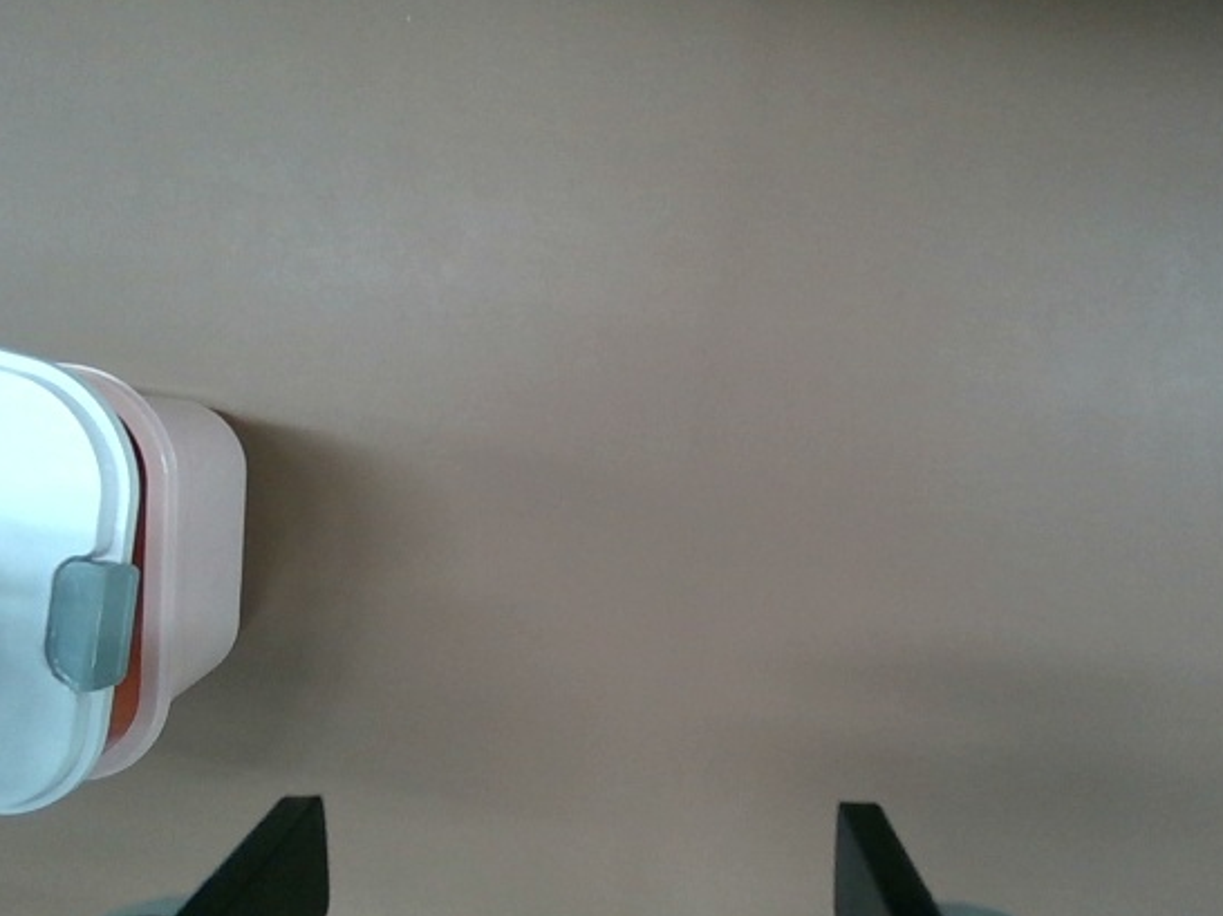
sensor-to-clip seen at (88, 621) distance: 45.2cm.
the clip seen at (88, 621) actual length: 7.0cm.
estimated width of the clip seen at (88, 621): 4.7cm.
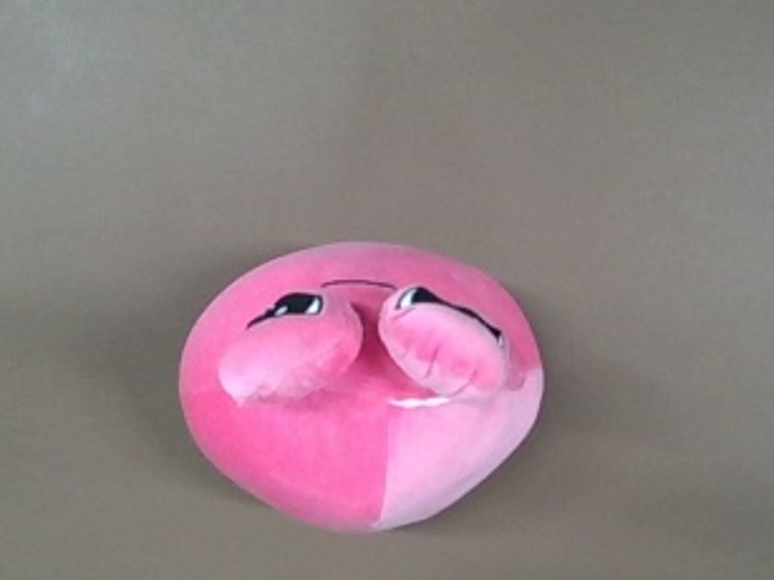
sensor-to-toy seen at (361, 382) distance: 41.4cm.
estimated width of the toy seen at (361, 382): 18.3cm.
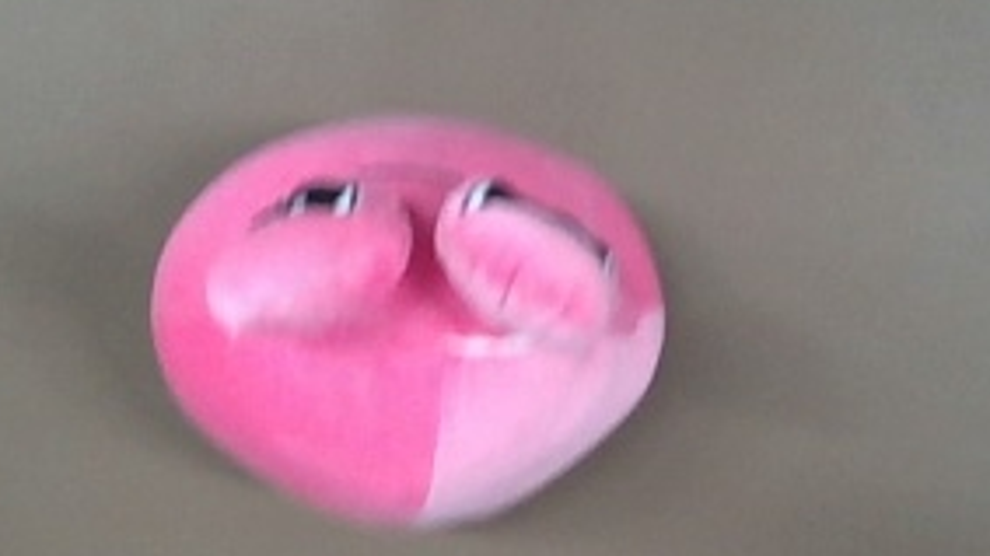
sensor-to-toy seen at (411, 361) distance: 41.6cm.
